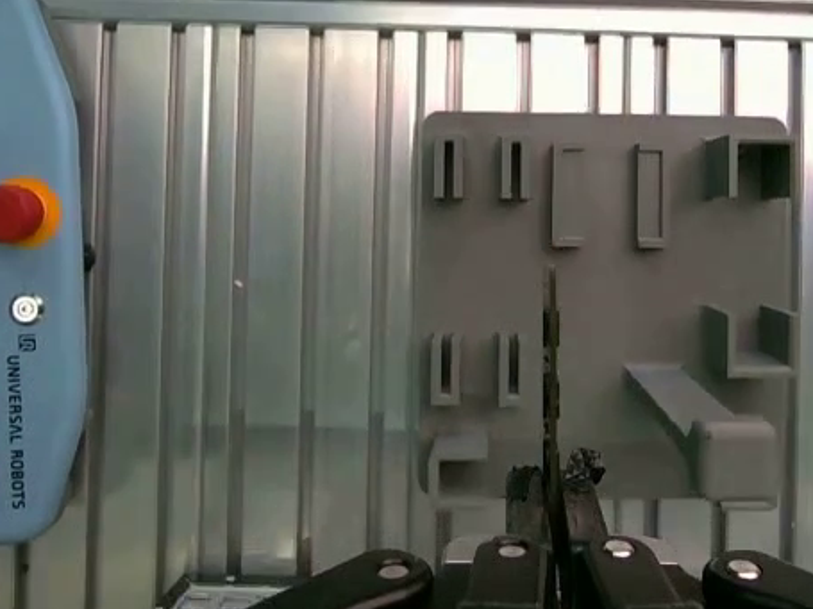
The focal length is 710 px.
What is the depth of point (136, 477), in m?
0.399
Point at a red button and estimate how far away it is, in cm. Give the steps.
Pixel: (8, 211)
Edge pixels: (8, 184), (8, 243)
Apparent size = 243 - 184 = 59 px
Actual size ~ 2.9 cm
Depth = focal length * actual size / apparent size = 710 * 2.9 / 59 = 34.9 cm
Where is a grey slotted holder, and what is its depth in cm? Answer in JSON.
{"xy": [658, 215], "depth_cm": 39.0}
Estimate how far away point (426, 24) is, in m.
0.405
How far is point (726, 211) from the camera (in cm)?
40.1
